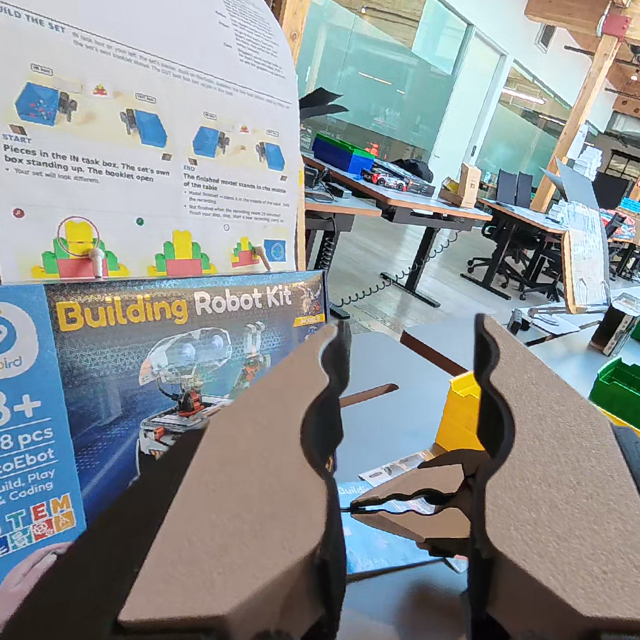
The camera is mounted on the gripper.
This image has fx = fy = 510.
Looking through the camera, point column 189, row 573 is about 7.0 cm away.
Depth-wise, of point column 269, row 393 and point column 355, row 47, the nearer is point column 269, row 393.
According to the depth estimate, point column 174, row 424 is 40.7 cm from the camera.
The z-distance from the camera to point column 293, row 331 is 49.7 cm.
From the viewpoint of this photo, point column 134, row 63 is 45.5 cm away.
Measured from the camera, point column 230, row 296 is 44.4 cm away.
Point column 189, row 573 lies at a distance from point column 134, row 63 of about 46.4 cm.
